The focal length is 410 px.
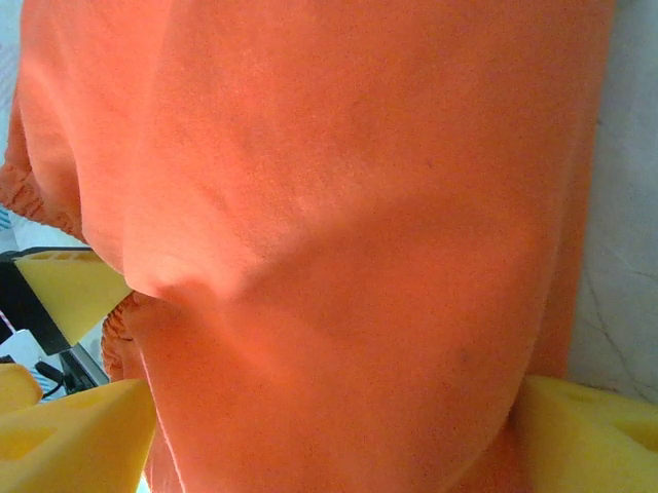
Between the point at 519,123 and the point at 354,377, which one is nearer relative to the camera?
the point at 519,123

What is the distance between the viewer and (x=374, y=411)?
8.9 cm

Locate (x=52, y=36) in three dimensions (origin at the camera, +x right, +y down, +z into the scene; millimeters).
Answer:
(-85, -67, 126)

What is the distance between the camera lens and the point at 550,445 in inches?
3.07

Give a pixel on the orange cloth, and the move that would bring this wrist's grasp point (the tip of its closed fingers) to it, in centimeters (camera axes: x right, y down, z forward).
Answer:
[350,236], offset (0.4, -3.7, -1.1)

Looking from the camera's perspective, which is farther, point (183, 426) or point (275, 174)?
point (183, 426)

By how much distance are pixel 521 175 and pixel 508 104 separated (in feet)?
0.038

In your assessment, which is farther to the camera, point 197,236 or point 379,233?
point 197,236

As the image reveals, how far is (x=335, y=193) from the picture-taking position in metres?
0.078

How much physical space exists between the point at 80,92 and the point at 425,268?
0.125m

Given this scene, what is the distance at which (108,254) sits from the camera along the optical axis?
6.69 inches

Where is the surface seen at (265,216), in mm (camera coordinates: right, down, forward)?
(-13, -7, 91)

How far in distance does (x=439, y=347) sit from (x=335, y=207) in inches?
1.31

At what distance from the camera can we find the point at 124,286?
225 mm

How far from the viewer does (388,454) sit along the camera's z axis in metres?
0.088

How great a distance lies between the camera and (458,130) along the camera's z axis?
0.211 feet

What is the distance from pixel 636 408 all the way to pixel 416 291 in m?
0.045

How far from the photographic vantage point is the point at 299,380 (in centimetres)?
10.7
